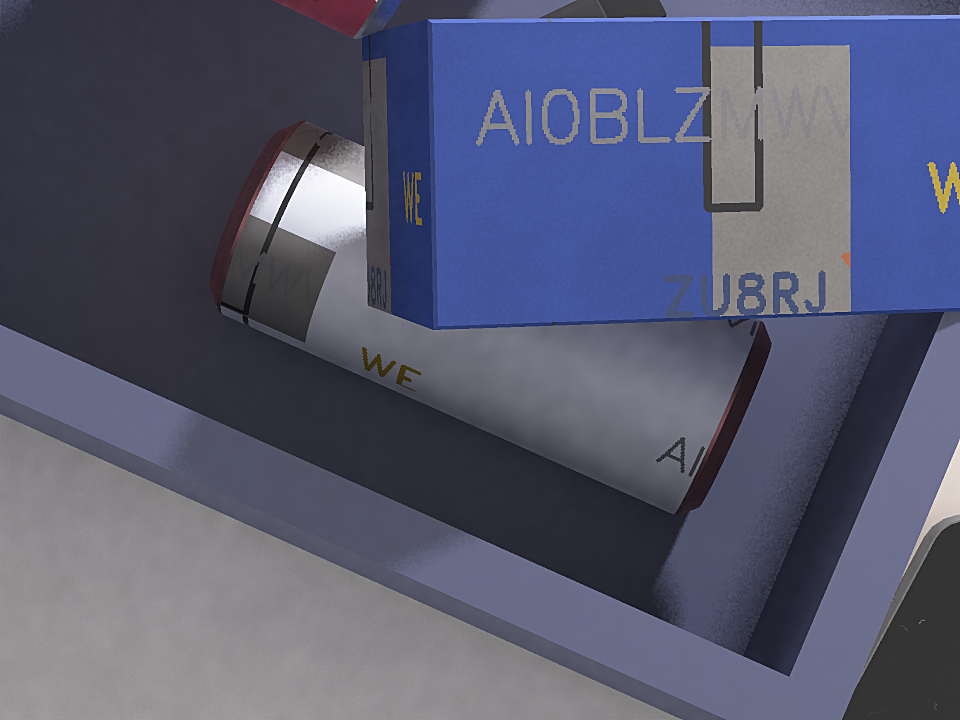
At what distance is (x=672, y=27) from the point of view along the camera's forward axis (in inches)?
20.19

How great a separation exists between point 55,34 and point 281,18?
60mm

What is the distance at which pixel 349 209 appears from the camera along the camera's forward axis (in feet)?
1.98

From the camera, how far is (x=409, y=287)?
532mm

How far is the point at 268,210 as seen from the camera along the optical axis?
60.1cm

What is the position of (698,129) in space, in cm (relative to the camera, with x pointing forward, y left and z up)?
(51.6, -4.5, 4.8)

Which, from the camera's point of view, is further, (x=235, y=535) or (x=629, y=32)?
(x=235, y=535)

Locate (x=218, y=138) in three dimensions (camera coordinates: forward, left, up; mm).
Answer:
(658, 69, 59)

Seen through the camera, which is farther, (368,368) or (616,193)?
(368,368)

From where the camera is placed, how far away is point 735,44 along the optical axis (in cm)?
51.6

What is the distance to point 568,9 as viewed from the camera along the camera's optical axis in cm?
64.9

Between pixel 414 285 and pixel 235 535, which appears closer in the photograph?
pixel 414 285

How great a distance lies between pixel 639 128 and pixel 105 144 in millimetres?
196

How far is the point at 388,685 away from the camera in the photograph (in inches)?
25.33

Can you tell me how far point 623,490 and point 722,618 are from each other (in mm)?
49

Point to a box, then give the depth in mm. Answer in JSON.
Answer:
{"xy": [661, 169], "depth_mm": 515}

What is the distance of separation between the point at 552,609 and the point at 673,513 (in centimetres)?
10.0

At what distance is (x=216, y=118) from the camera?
2.161ft
